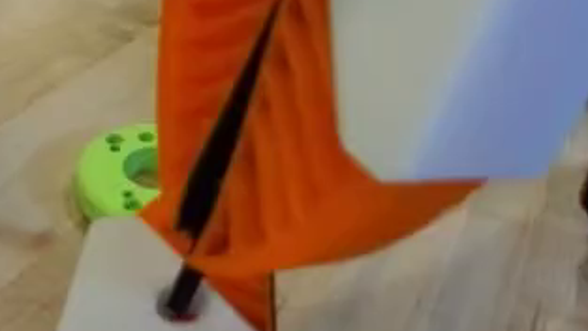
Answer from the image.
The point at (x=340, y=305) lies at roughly 37 cm from the camera.
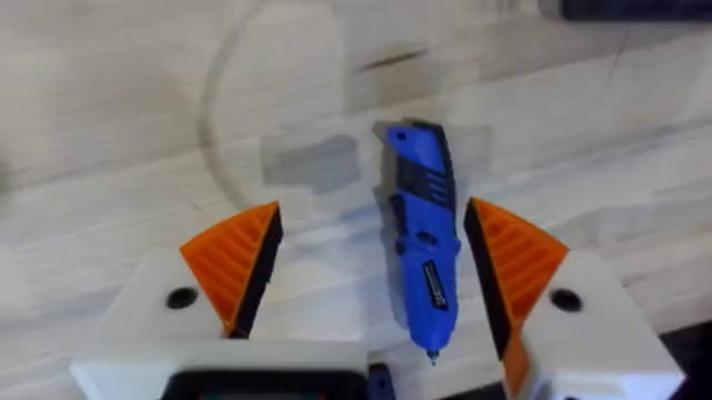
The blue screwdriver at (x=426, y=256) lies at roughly 32 cm from the camera.
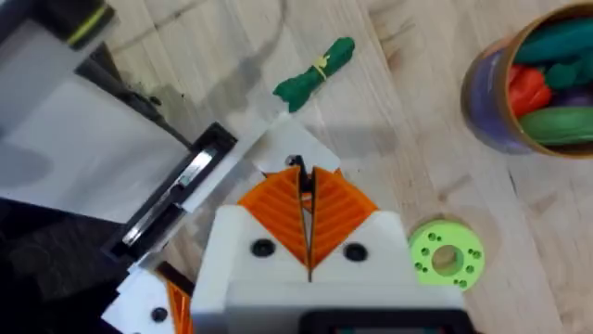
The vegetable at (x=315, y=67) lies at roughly 37 cm from the camera.
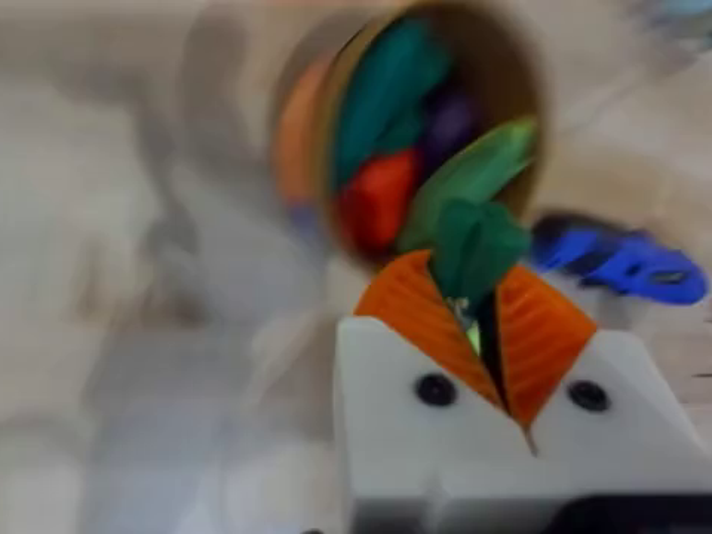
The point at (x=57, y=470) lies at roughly 30 cm from the camera.
